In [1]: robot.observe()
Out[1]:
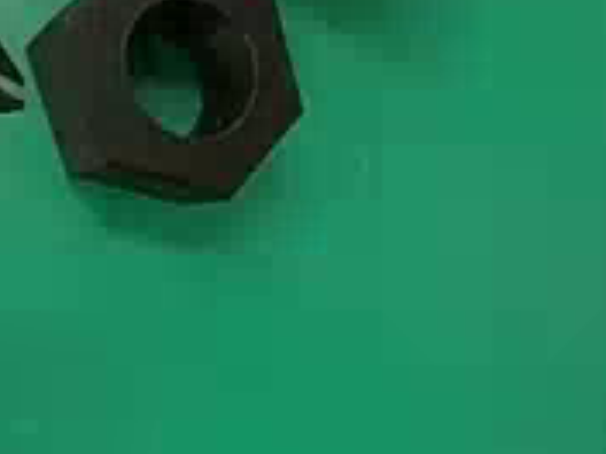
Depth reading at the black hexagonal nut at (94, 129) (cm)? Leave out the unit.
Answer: 26.0
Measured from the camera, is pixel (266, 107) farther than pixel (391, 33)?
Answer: nope
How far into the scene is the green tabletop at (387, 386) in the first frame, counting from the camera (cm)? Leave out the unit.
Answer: 38.0
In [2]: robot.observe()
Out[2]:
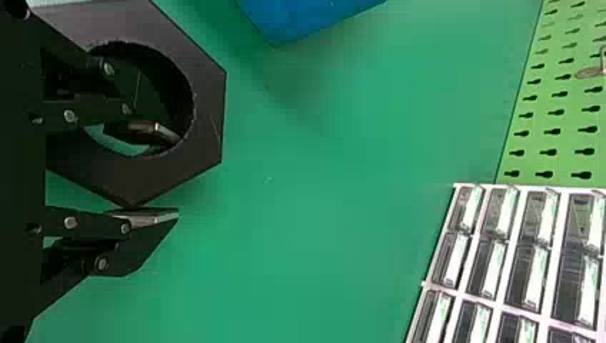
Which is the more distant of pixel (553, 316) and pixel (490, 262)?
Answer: pixel (490, 262)
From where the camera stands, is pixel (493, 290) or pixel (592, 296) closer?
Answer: pixel (592, 296)
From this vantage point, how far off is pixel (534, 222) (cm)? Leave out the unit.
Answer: 37.6
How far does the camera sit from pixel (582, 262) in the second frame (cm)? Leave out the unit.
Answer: 33.0
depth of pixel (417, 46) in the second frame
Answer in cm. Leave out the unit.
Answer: 35.8
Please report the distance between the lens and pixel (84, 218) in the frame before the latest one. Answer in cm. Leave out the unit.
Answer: 30.3
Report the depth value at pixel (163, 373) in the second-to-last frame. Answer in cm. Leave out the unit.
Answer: 31.8
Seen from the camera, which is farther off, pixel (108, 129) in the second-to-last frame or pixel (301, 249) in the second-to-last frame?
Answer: pixel (301, 249) in the second-to-last frame
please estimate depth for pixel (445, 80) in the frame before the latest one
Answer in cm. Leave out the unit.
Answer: 40.2
